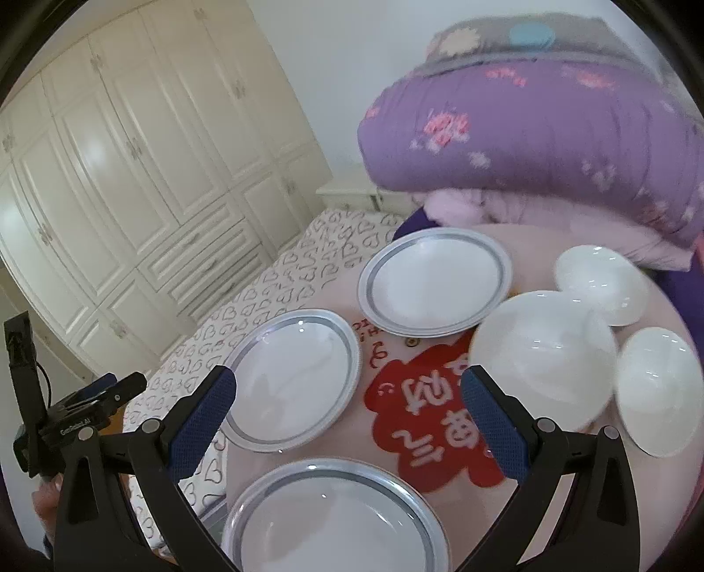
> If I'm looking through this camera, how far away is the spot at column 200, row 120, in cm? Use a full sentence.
From the lens, the spot at column 200, row 120 is about 128.2 centimetres away.
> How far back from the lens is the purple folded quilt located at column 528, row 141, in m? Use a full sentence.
The purple folded quilt located at column 528, row 141 has a depth from the camera of 0.367 metres.
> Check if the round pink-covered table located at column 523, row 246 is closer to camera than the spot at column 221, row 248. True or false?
True
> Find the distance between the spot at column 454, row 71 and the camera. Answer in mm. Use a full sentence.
The camera is separated from the spot at column 454, row 71 by 501 millimetres.
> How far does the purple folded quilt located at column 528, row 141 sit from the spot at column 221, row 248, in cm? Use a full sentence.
Measured in 3D, the distance from the spot at column 221, row 248 to the purple folded quilt located at column 528, row 141 is 165.9 centimetres.
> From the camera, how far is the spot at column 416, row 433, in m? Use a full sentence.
From the viewpoint of this photo, the spot at column 416, row 433 is 0.216 metres away.
